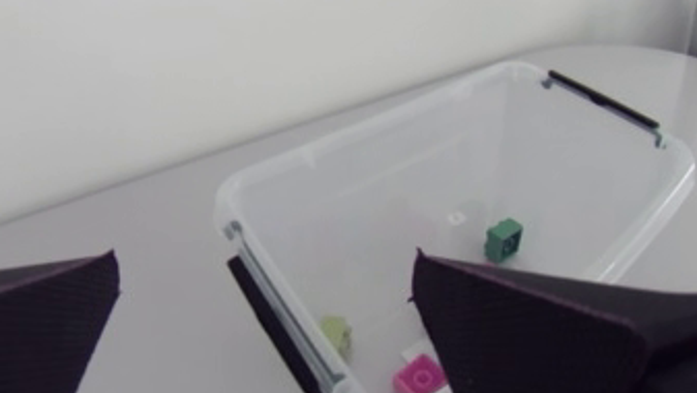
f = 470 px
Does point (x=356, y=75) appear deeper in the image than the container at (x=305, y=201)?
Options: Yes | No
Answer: Yes
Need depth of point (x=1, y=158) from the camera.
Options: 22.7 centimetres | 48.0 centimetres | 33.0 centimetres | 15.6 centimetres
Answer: 48.0 centimetres
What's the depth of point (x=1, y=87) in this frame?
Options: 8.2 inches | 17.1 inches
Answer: 17.1 inches
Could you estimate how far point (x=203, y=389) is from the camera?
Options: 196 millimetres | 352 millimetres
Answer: 352 millimetres
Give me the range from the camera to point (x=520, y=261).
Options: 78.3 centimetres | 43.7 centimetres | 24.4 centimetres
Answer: 43.7 centimetres
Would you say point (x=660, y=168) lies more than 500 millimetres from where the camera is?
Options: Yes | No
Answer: No
